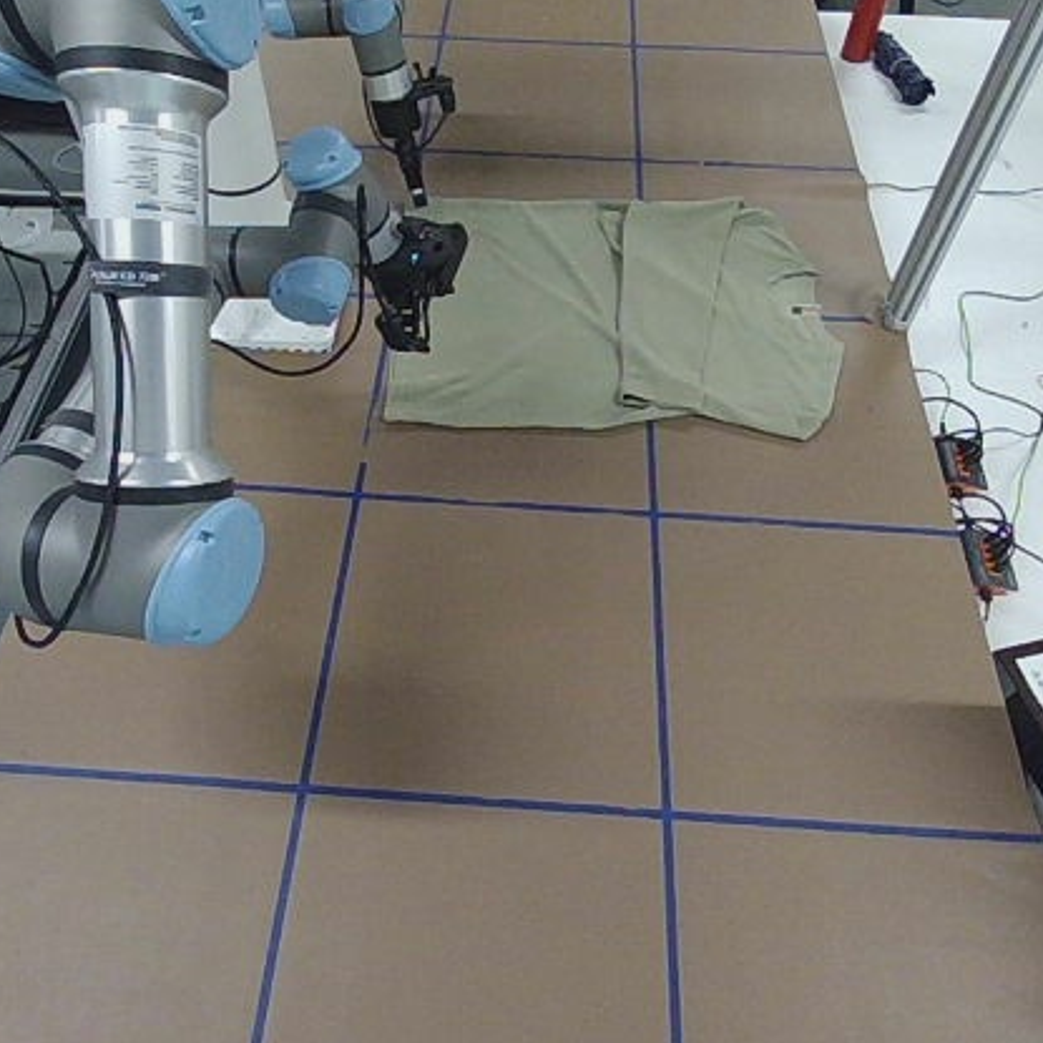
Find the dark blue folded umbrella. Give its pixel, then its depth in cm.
(895, 64), 201.6 cm
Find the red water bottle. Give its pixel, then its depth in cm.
(875, 1), 197.2 cm
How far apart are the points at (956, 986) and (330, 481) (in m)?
0.92
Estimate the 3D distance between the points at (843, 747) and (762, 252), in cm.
86.1
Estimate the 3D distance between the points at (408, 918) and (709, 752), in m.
0.38
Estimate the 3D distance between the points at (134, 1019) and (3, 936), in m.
0.17
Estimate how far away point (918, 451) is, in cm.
129.8
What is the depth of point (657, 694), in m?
1.09
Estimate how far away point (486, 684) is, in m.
1.09
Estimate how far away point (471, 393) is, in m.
1.35
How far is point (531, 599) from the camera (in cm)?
115.7
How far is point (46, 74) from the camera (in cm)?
67.3
